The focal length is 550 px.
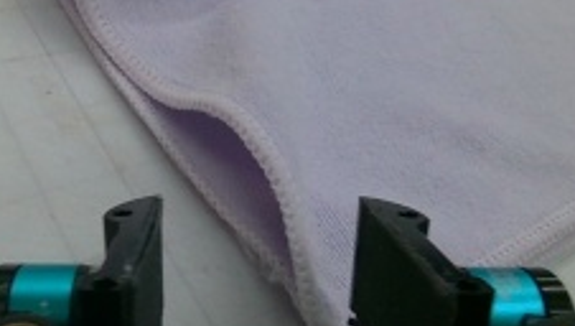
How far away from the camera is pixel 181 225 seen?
5.13 inches

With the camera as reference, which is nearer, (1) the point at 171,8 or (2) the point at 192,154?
(2) the point at 192,154

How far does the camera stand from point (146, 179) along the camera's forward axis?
13.6cm

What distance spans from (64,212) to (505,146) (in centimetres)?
14.4

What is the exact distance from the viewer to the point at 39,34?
160mm

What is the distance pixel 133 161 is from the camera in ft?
0.456

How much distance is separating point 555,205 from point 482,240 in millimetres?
40

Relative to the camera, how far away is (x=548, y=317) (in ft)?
0.257

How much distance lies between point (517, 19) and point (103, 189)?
0.207 meters

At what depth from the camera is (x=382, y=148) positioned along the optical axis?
0.175 meters

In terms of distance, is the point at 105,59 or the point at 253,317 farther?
the point at 105,59

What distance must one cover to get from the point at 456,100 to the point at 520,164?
0.099 feet

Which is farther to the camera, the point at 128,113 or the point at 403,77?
the point at 403,77

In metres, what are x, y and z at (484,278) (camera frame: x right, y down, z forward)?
(0.028, 0.017, 0.083)

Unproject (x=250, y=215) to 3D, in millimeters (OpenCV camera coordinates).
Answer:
(-9, 13, 133)

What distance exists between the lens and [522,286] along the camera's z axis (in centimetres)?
8.3

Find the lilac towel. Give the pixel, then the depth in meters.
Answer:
[459, 77], 0.214 meters

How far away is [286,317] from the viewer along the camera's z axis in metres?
0.118
